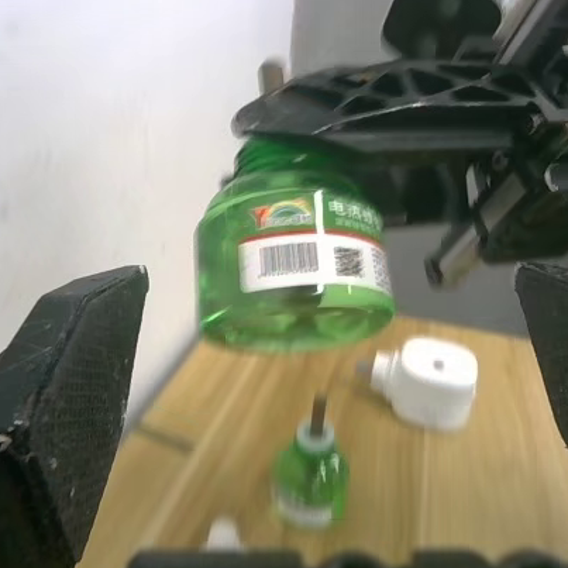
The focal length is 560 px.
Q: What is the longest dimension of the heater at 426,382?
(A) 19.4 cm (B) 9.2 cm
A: B
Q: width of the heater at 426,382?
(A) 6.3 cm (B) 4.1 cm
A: A
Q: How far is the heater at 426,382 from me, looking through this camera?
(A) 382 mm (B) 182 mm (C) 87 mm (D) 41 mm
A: A
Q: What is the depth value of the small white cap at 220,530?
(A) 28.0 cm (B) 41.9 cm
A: A
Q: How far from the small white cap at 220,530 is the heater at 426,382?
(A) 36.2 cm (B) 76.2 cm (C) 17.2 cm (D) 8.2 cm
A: C
